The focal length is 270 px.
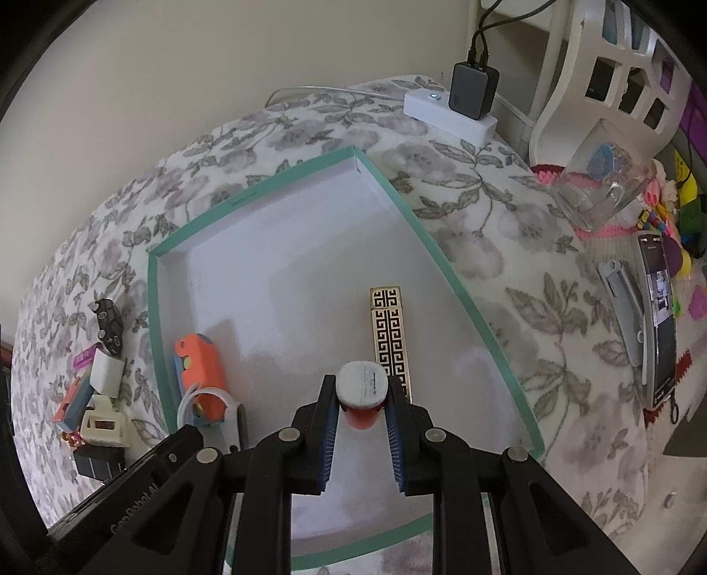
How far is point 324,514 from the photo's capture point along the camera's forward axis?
14.7 centimetres

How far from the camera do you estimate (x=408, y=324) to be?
18.6 cm

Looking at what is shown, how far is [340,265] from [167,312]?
0.547 ft

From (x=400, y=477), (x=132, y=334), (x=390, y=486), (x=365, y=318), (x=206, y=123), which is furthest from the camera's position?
(x=206, y=123)

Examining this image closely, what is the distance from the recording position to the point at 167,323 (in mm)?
202

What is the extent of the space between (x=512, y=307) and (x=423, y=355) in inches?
3.21

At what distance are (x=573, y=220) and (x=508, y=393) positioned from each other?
0.664ft

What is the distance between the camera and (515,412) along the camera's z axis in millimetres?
156

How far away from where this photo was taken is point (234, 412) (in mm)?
154

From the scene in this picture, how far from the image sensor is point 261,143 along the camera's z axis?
28.4 cm

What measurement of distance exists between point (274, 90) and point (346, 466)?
19.98 inches

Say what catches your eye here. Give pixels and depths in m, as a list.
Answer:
- small red-and-white bottle [363, 389]: 0.102 m
- green-rimmed box [456, 285]: 0.168 m

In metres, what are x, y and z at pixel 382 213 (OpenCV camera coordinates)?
(0.021, -0.084, 0.220)

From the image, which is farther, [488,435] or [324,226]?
[324,226]

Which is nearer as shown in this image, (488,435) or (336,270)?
(488,435)

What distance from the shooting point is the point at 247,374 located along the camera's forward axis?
18.6cm

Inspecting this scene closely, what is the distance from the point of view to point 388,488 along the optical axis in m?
0.150

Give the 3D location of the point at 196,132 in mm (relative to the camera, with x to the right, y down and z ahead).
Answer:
(-280, -310, 333)
